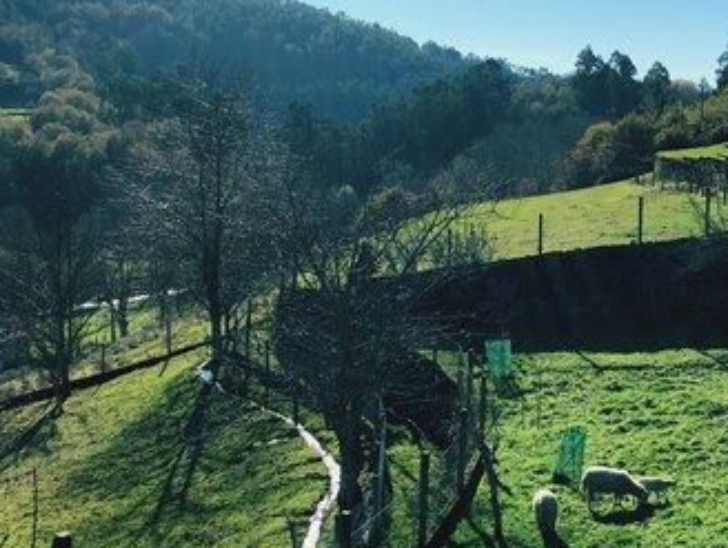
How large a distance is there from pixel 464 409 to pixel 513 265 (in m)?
22.3

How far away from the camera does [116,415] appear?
4065 cm

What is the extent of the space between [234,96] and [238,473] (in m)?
17.3

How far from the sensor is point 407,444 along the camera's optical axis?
30963mm

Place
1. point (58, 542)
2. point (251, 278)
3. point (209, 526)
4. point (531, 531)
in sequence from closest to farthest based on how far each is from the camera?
1. point (58, 542)
2. point (531, 531)
3. point (209, 526)
4. point (251, 278)

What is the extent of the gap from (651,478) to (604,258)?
22639 mm

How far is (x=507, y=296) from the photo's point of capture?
146ft

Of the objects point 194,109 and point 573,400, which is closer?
point 573,400

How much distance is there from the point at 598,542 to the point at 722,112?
63548 millimetres

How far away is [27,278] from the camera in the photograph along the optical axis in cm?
5774

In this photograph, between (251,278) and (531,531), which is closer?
(531,531)

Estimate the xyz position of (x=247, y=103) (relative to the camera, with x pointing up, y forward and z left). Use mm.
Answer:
(7631, 43548, 5097)

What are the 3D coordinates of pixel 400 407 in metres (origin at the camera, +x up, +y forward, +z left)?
(-4.98, 35.65, -1.41)

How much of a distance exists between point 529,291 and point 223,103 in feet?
53.3

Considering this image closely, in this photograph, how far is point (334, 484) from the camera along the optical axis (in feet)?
91.5

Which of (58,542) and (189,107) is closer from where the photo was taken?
(58,542)

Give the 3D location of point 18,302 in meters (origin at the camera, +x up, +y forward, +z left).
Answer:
(-1.56, 54.40, 18.40)

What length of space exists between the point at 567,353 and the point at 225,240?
604 inches

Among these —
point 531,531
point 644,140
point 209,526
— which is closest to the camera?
point 531,531

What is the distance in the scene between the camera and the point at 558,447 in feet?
88.6

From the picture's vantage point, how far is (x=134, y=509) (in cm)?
2950

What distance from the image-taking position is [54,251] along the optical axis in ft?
177

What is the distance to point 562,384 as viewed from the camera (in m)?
34.2
